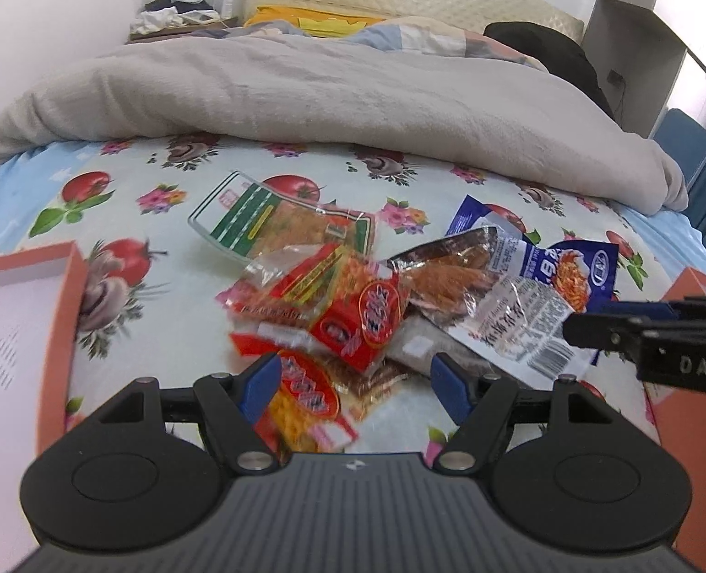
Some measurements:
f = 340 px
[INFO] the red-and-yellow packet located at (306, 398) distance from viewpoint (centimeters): 20
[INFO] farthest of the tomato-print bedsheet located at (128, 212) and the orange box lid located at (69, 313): tomato-print bedsheet
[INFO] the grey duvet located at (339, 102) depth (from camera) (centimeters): 39
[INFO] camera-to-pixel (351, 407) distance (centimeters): 21
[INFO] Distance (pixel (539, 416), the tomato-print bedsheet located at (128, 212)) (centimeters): 37
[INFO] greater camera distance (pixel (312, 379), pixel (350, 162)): pixel (350, 162)
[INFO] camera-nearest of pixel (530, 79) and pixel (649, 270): pixel (649, 270)
